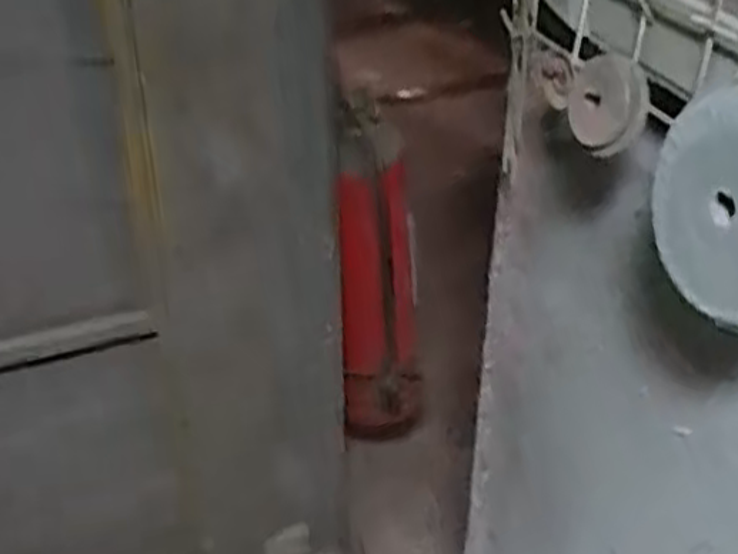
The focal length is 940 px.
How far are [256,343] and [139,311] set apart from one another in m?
0.228

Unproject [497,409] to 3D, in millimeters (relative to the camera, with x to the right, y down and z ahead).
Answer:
(113, 116, 831)

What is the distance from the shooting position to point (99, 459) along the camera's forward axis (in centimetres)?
132.6

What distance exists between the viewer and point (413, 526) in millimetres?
1614

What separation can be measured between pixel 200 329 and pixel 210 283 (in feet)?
0.301

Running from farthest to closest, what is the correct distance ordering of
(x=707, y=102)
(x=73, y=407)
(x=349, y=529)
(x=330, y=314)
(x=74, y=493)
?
(x=349, y=529) > (x=330, y=314) > (x=74, y=493) > (x=73, y=407) > (x=707, y=102)

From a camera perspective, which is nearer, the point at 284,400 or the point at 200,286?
the point at 200,286

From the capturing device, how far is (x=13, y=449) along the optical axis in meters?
1.292

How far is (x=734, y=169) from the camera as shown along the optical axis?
0.432 m

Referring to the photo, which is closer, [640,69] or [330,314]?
[640,69]

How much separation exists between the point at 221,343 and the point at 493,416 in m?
0.758

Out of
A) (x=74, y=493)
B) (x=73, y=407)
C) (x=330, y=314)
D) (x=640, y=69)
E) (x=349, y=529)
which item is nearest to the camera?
(x=640, y=69)

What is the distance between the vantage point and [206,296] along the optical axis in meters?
1.437

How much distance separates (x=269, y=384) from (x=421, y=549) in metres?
0.379

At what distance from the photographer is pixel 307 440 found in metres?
1.756

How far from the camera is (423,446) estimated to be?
1.708 metres

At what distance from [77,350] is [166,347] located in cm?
18.9

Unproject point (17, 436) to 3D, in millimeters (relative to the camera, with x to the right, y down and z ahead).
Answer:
(-473, 215, 1276)

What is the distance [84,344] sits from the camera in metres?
1.305

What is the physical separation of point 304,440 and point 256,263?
0.480 meters

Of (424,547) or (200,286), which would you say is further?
(424,547)

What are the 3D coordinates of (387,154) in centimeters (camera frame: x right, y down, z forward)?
(2.7, -18.0, 139.2)

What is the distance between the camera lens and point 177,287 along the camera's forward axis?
4.550 ft
